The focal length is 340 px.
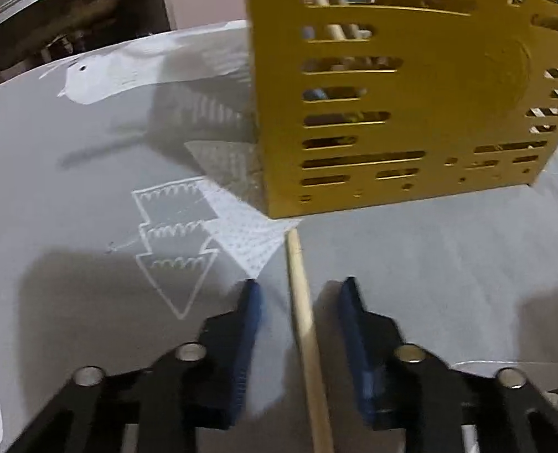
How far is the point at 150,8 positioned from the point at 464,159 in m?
0.982

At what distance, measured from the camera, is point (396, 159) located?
4.91 inches

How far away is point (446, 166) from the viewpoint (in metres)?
0.132

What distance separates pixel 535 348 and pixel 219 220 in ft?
0.484

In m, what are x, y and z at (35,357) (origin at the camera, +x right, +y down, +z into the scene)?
(-0.105, 0.058, 0.112)

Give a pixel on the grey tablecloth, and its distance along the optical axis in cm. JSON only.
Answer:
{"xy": [21, 197], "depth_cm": 15.5}

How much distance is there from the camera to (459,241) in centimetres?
13.6

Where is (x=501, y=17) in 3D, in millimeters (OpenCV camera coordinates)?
(66, -62, 72)

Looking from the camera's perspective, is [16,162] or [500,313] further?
[16,162]

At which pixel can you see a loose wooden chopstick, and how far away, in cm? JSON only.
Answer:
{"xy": [312, 384], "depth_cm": 10.9}

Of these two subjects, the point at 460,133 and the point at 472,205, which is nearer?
the point at 460,133

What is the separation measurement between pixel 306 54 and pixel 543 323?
0.468 ft

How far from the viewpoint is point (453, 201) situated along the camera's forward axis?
148 mm

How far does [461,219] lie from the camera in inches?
5.60

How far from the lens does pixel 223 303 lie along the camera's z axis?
127 millimetres

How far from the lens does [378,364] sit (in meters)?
0.079

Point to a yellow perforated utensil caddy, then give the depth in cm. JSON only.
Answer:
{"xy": [416, 74], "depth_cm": 9.1}

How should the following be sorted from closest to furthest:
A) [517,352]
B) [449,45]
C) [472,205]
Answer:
1. [449,45]
2. [517,352]
3. [472,205]

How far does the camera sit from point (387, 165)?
126 mm

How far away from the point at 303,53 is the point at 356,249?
3.21 inches
